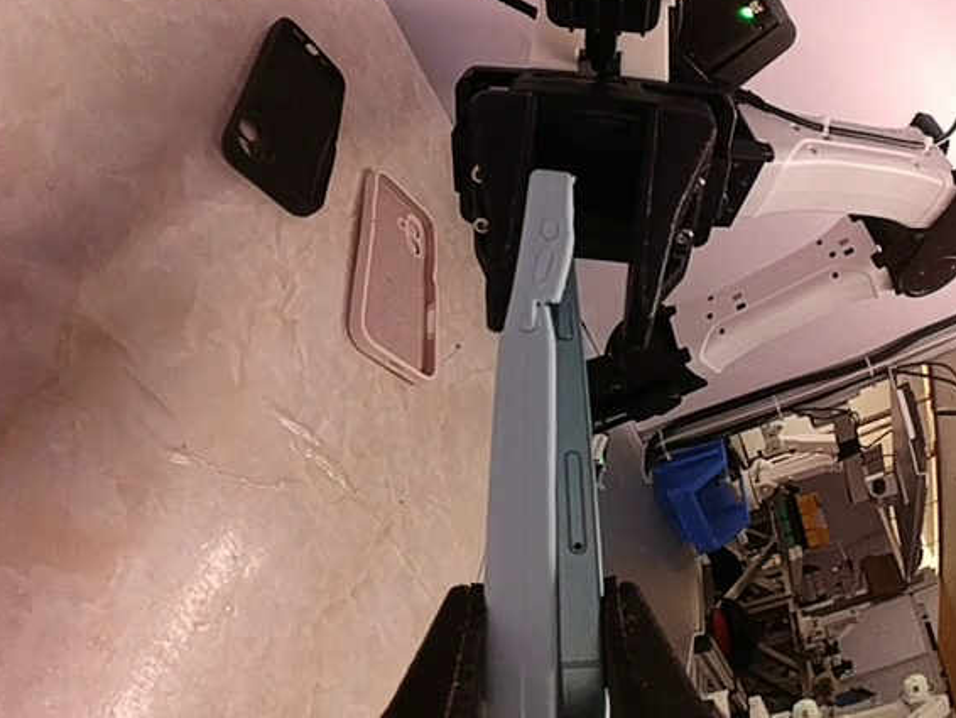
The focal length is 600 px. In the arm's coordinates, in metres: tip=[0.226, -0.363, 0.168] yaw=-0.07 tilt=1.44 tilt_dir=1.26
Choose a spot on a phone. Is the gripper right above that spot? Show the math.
Phone: at (279, 139)
Spot straight below the gripper: (120, 642)
Gap right in the image ≈ -0.042 m, ignoring height (the point only appears right of the landing spot because of the viewpoint)
Gap up in the image ≈ 0.278 m
Image right, in the arm's axes = (cos(yaw), sin(yaw)) = (cos(-0.07), sin(-0.07)) = (0.998, -0.070)
Image up, in the arm's axes = (-sin(yaw), cos(yaw)) = (0.070, 0.998)
Move = gap right × image right + gap up × image up = -0.042 × (0.998, -0.070) + 0.278 × (0.070, 0.998) = (-0.022, 0.280) m
New position = tip + move = (0.226, -0.363) + (-0.022, 0.280) = (0.204, -0.083) m
Distance to move = √((-0.022)² + 0.280²) = 0.281 m
Lined up (within 0.02 m)? 0.281 ≥ 0.02, so no
